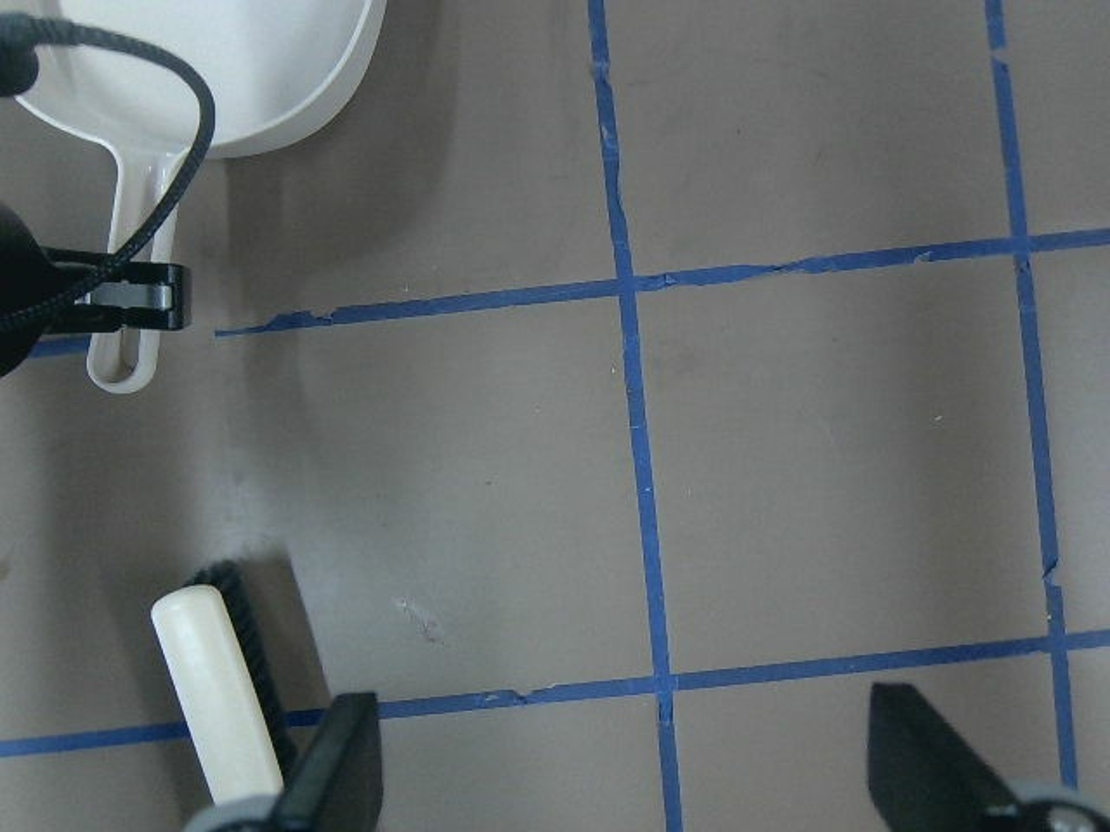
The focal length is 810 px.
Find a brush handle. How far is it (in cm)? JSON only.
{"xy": [191, 619], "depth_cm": 43.7}
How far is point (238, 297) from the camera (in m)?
0.488
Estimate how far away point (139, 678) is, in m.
0.493
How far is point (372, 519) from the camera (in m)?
0.489
